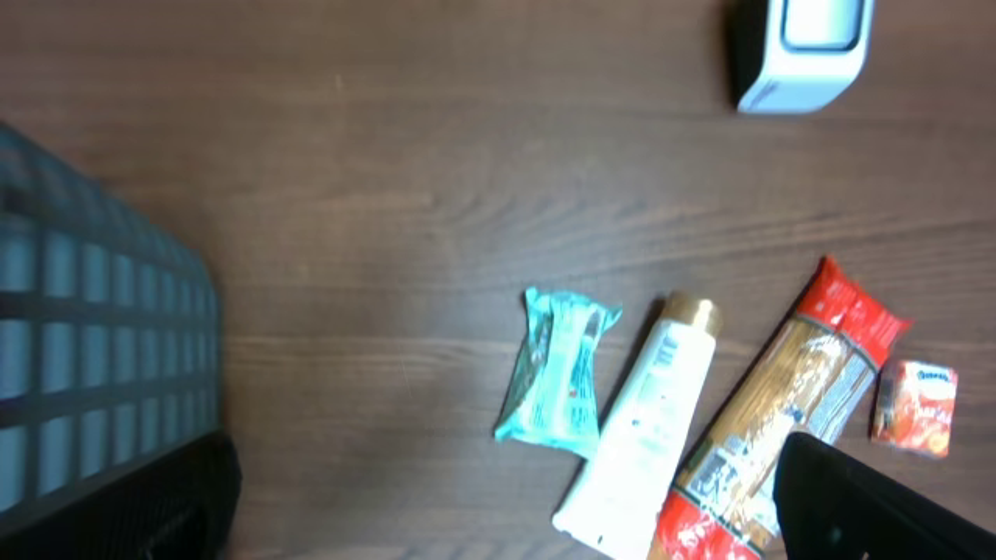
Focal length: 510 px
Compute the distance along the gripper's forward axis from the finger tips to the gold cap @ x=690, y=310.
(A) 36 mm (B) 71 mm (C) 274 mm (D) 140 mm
(C)
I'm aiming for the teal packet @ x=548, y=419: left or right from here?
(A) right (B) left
(A)
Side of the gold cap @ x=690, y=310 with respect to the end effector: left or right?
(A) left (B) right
(B)
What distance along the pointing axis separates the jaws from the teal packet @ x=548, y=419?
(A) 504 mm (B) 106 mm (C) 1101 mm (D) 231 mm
(D)
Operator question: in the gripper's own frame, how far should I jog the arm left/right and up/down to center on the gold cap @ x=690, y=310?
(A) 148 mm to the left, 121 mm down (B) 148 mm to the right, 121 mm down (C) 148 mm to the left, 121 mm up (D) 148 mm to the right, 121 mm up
(B)
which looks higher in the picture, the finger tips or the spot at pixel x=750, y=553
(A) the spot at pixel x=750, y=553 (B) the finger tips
(B)
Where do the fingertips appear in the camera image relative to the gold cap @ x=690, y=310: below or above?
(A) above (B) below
(B)
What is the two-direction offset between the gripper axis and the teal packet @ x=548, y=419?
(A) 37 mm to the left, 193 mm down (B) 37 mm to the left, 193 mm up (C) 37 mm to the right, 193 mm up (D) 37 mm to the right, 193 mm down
(D)
